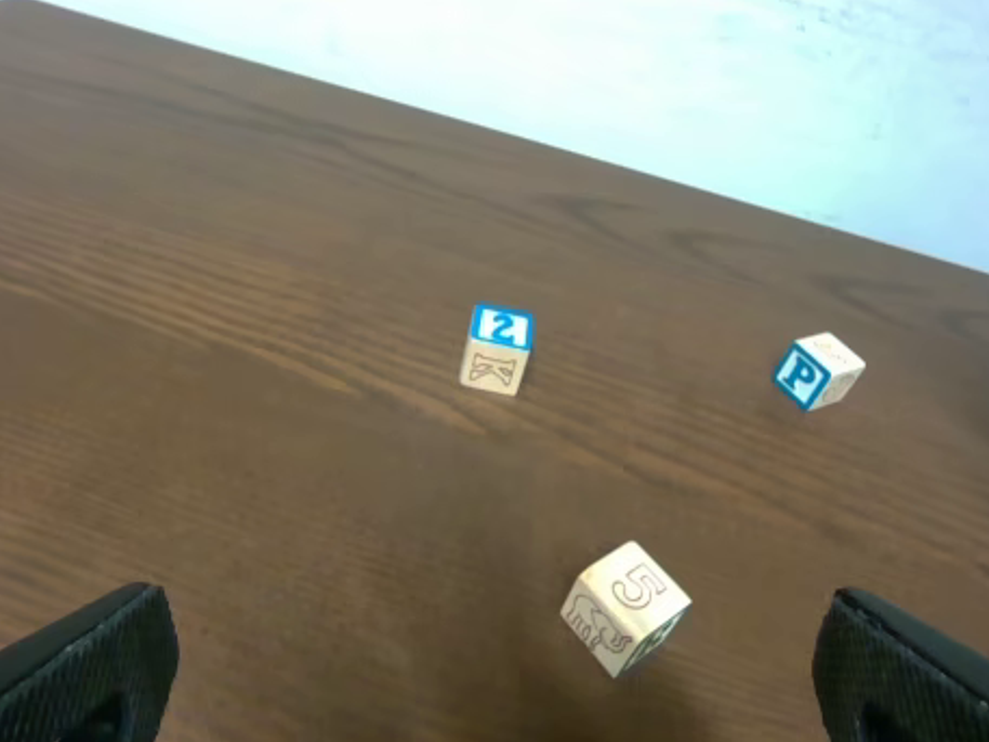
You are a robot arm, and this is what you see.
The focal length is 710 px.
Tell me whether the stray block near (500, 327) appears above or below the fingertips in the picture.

above

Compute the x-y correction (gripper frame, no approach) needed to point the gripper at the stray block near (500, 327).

right 5mm, then down 55mm

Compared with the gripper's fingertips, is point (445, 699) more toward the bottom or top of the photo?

bottom

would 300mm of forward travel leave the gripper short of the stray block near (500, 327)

no

